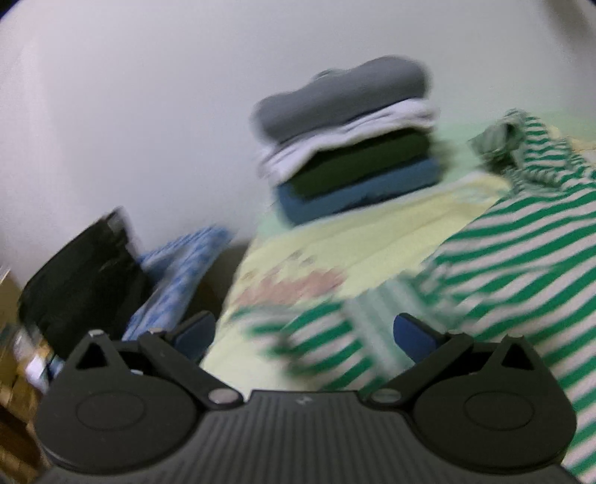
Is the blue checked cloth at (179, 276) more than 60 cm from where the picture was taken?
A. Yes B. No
B
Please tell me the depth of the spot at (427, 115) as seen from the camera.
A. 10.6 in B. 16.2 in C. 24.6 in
A
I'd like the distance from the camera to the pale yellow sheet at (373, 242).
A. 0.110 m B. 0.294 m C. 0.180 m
B
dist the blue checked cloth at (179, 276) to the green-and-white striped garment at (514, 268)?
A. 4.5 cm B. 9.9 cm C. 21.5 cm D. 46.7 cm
D
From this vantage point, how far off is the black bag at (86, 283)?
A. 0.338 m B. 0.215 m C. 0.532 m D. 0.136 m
A
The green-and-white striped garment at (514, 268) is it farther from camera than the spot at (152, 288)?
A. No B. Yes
A
